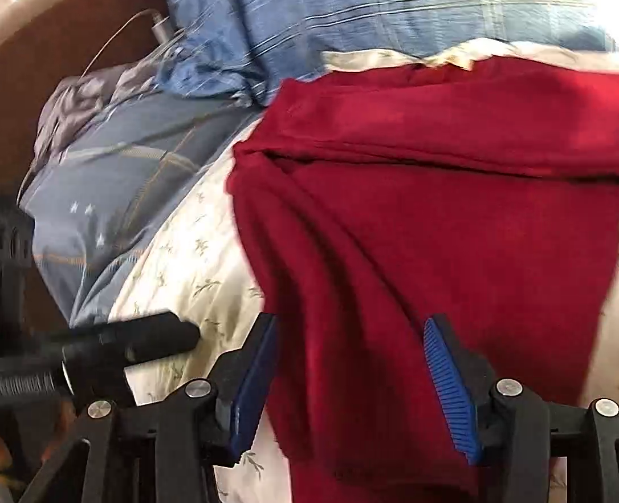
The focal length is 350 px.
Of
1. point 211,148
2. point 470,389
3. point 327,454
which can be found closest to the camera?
point 470,389

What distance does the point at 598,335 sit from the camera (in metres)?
0.117

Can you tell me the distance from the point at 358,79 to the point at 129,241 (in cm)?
38.6

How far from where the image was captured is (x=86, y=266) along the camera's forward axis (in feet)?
1.468

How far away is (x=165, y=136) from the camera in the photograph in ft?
1.751

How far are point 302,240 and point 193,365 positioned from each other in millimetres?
123

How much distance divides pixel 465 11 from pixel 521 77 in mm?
226

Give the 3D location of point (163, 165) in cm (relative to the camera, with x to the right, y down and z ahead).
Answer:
(-23.4, -13.2, 51.9)

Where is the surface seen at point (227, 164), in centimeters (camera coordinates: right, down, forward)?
(-10.5, -10.8, 43.0)

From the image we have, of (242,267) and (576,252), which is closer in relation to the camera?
(576,252)

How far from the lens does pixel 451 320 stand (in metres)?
0.160

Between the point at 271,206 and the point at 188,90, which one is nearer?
the point at 271,206

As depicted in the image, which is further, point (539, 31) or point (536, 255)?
point (539, 31)

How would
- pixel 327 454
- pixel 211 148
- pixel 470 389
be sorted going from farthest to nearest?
pixel 211 148
pixel 327 454
pixel 470 389

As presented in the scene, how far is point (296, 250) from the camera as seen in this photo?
22.2 centimetres

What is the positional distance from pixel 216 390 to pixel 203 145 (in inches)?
21.58

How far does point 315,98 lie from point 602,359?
1.154 feet

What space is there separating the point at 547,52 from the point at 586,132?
0.711 feet

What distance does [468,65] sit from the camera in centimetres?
32.5

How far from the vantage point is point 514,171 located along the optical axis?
7.50 inches

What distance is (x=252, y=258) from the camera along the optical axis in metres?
0.235

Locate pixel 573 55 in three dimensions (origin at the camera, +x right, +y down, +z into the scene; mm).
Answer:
(296, -221, 272)

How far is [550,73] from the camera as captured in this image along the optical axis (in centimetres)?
20.7
